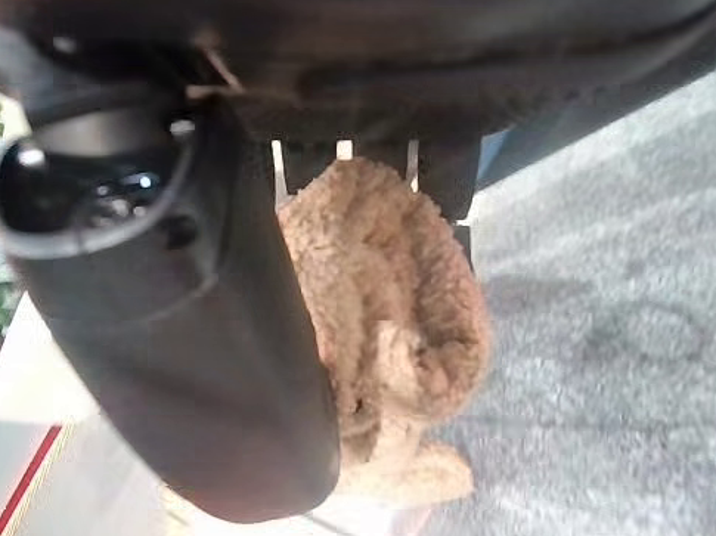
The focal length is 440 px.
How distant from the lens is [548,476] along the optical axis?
44.8cm

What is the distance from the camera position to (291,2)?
0.148ft

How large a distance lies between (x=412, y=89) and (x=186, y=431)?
6.6 centimetres

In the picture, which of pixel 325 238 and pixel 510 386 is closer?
pixel 325 238

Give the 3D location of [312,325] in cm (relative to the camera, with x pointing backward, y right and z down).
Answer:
(-8.1, -0.8, 1.0)

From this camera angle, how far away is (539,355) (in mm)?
502

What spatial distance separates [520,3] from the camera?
0.05 m

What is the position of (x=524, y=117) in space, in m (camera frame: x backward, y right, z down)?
(-0.070, 0.026, -0.024)

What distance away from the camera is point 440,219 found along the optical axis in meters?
0.10

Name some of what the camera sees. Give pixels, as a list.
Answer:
- cloth (389, 315)

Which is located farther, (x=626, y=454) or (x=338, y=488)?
(x=626, y=454)

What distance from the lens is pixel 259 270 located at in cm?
6.5

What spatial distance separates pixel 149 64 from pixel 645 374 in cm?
48.6

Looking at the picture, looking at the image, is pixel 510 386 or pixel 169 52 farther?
pixel 510 386

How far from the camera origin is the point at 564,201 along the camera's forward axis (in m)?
0.56

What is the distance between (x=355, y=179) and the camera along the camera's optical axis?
0.322 feet

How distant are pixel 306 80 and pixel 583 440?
479mm
